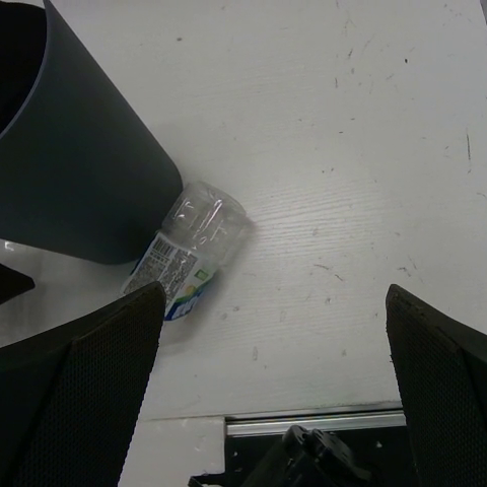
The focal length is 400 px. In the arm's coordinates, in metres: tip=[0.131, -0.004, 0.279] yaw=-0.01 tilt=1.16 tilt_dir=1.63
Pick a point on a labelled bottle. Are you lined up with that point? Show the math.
Labelled bottle: at (191, 247)
Where the gripper would land if it went straight down: (326, 334)
Gap right in the picture ≈ -0.130 m
Gap up in the picture ≈ 0.082 m
Picture right, in the arm's axes = (cos(yaw), sin(yaw)) = (cos(-0.01), sin(-0.01)) = (1.000, -0.010)
Picture up, in the arm's axes = (-sin(yaw), cos(yaw)) = (0.010, 1.000)
Move = gap right × picture right + gap up × picture up = -0.130 × (1.000, -0.010) + 0.082 × (0.010, 1.000) = (-0.129, 0.083) m
Target = tip + move = (0.131, -0.004) + (-0.129, 0.083) = (0.002, 0.079) m
Distance to move = √((-0.129)² + 0.083²) = 0.153 m
Lined up (within 0.02 m)? 0.153 ≥ 0.02, so no
